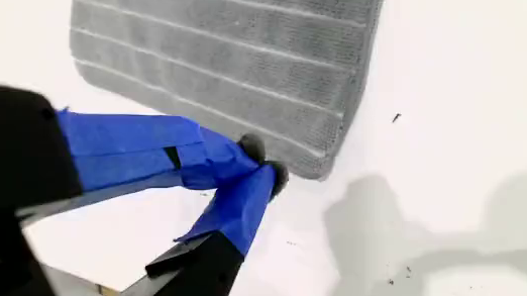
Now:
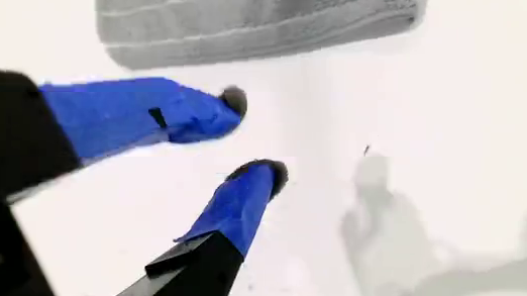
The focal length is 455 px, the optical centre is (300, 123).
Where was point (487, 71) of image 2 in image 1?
out of view
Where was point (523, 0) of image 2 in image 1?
out of view
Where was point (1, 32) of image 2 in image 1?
out of view
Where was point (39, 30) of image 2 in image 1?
out of view
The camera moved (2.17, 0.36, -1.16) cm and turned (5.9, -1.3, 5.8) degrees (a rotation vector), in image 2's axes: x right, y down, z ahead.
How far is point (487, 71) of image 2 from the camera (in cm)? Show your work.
Match in image 1: out of view, so can't triangulate
Depth ~ 20.5 cm
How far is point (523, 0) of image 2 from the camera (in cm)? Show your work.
Match in image 1: out of view, so can't triangulate
Depth ~ 19.0 cm
